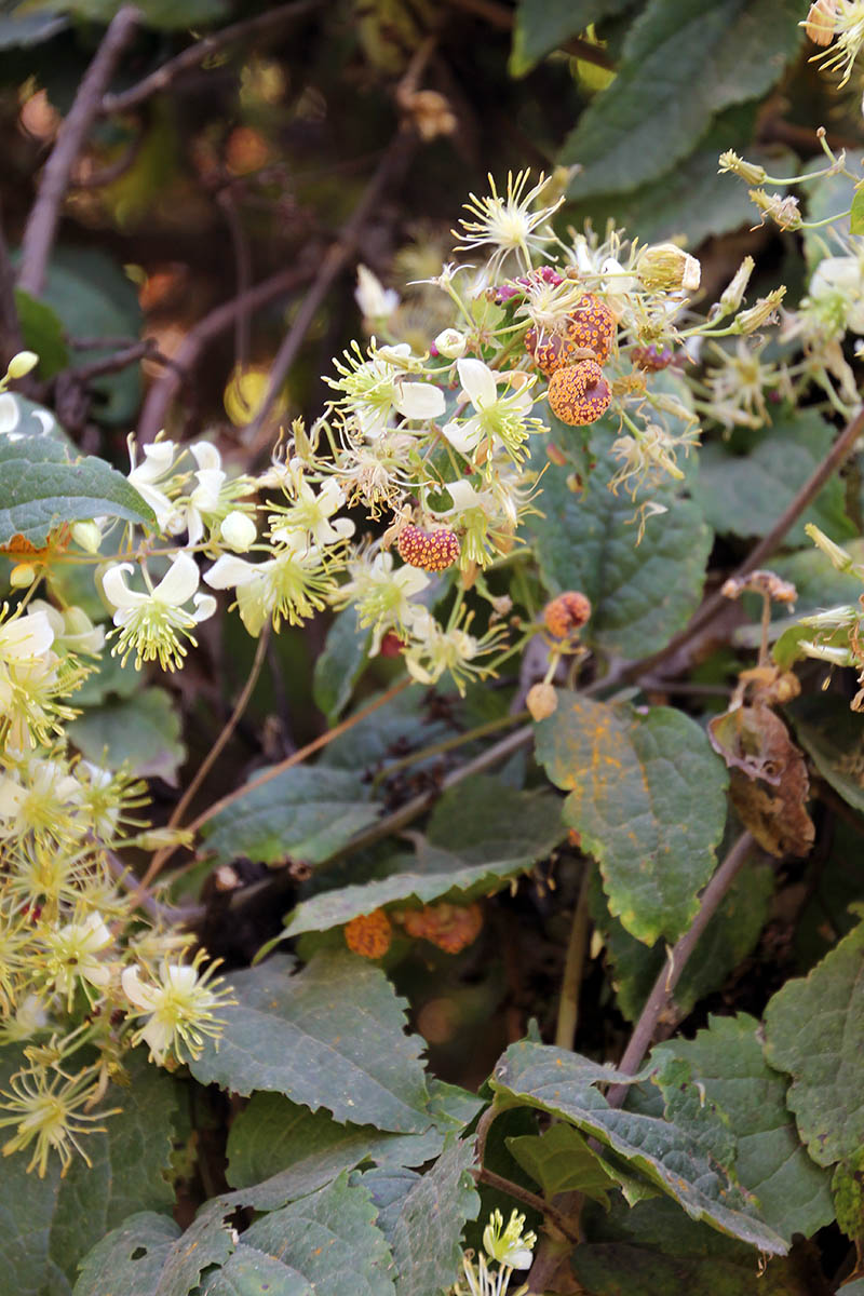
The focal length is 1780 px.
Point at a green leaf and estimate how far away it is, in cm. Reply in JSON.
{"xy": [632, 1136], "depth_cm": 30.2}
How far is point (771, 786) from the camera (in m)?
0.339
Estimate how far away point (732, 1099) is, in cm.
32.3
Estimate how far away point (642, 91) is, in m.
0.418
